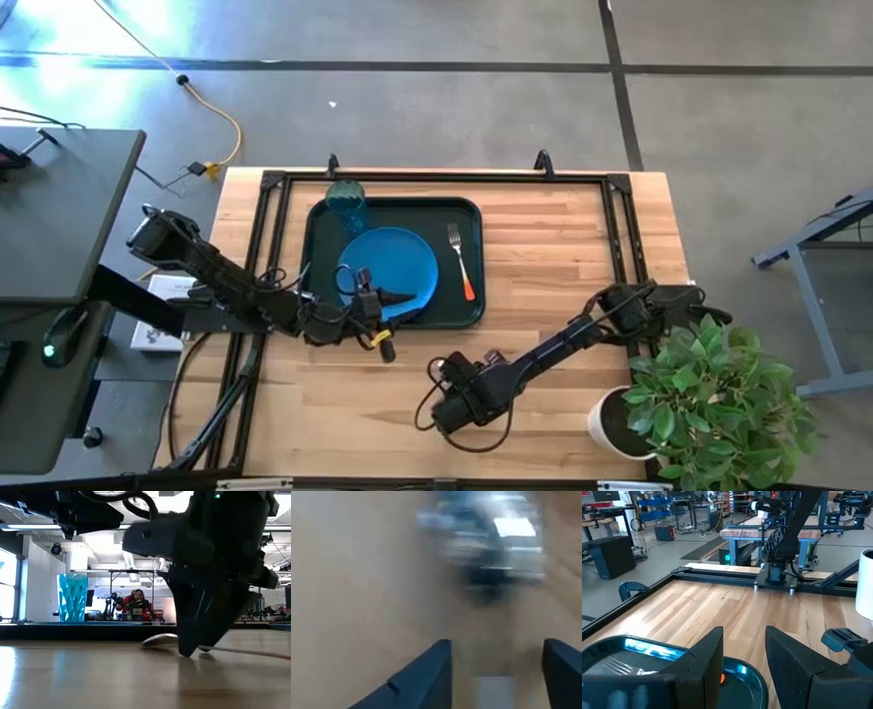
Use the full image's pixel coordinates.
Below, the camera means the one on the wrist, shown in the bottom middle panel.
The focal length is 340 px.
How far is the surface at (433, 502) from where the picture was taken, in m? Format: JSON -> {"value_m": 0.105}
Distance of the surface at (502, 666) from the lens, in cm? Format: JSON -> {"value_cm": 10.6}
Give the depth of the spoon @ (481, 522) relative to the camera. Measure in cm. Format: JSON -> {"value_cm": 9.9}
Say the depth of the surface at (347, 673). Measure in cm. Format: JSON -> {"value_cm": 10.9}
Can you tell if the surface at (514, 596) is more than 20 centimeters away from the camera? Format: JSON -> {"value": false}
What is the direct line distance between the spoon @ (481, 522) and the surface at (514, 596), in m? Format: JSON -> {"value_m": 0.025}
